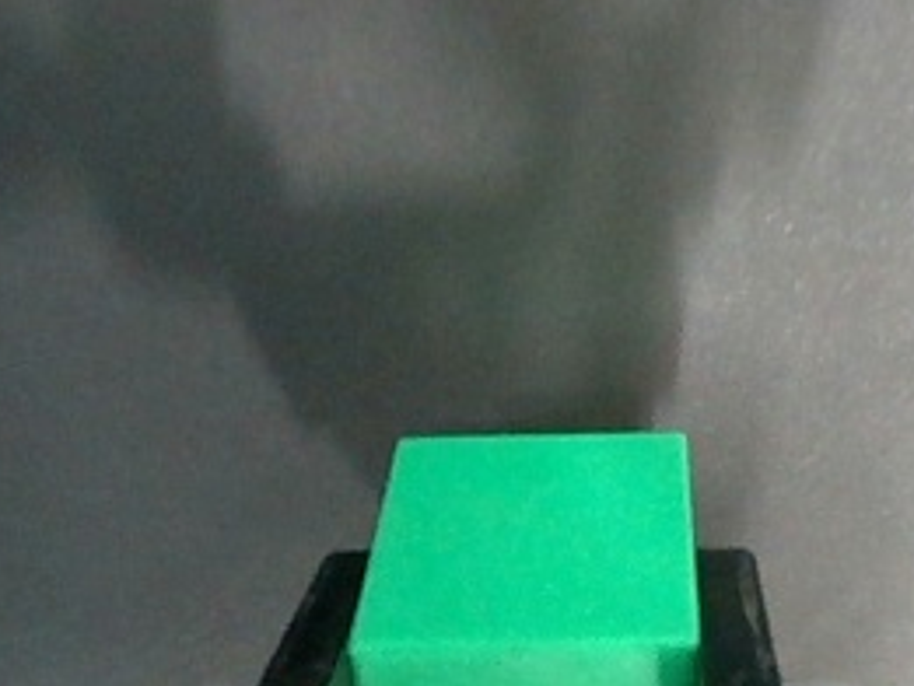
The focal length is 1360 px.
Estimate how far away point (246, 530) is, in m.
0.18
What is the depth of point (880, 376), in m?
0.18
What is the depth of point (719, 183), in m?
0.16
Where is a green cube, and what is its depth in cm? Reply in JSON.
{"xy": [530, 645], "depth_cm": 13.0}
